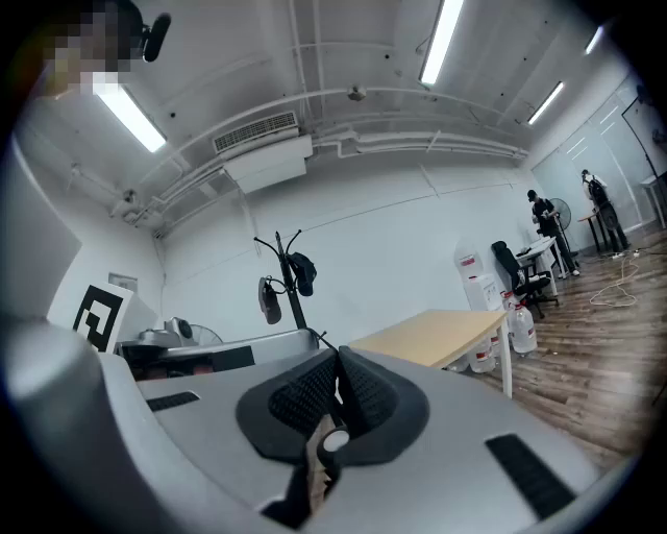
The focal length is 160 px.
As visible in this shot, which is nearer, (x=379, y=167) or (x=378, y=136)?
(x=378, y=136)

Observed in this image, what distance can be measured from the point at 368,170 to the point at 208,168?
7.276 feet

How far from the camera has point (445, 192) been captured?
79.81 inches

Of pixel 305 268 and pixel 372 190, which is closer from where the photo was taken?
pixel 305 268

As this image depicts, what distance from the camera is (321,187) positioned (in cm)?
207.4

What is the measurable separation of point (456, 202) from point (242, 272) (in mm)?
3230

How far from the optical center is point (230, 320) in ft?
5.622

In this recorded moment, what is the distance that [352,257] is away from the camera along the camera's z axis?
6.072 ft

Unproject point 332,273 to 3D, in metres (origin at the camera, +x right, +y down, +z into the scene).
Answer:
(-0.049, 0.047, 1.814)

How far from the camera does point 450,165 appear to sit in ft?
7.043

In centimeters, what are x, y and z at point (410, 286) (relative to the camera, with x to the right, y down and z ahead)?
(85.6, 19.5, 176.1)

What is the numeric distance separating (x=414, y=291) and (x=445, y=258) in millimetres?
646

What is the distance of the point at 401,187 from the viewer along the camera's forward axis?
2.056 m

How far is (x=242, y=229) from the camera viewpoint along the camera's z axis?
196.1cm

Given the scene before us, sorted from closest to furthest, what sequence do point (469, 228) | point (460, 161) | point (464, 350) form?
1. point (464, 350)
2. point (469, 228)
3. point (460, 161)

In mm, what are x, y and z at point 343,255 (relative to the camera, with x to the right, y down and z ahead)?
(72, -174, 1859)

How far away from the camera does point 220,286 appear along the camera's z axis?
1.805 m

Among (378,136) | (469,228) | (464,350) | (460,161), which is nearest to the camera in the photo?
(464,350)

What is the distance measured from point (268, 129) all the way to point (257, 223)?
116.2 cm

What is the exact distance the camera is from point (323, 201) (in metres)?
2.022

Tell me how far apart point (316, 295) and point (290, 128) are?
1852 millimetres

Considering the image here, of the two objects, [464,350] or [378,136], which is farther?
[378,136]

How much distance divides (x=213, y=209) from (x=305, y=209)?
155.2 cm
